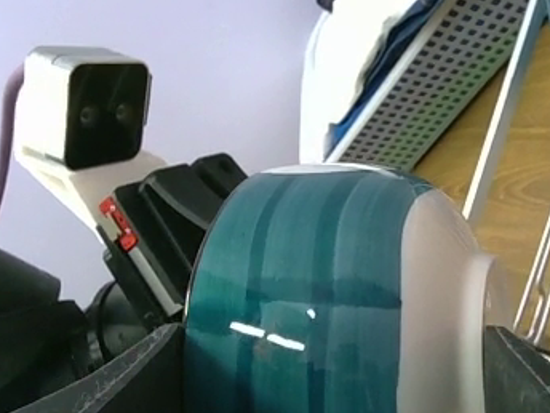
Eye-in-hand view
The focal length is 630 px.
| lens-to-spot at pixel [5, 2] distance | 73 centimeters. |
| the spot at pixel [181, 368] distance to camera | 14 centimeters. |
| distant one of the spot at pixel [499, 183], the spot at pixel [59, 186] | The spot at pixel [499, 183]. |
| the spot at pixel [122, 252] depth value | 24 centimeters. |
